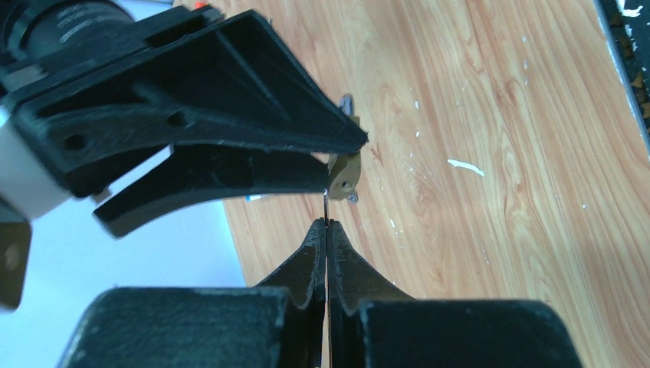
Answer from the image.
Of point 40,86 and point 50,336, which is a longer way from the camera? point 50,336
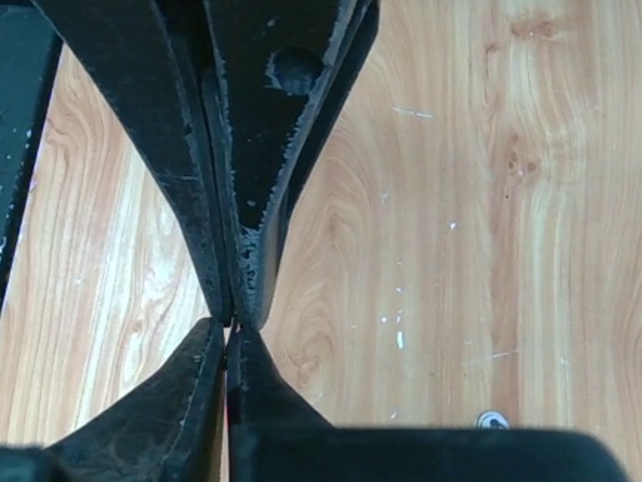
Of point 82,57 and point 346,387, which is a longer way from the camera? point 346,387
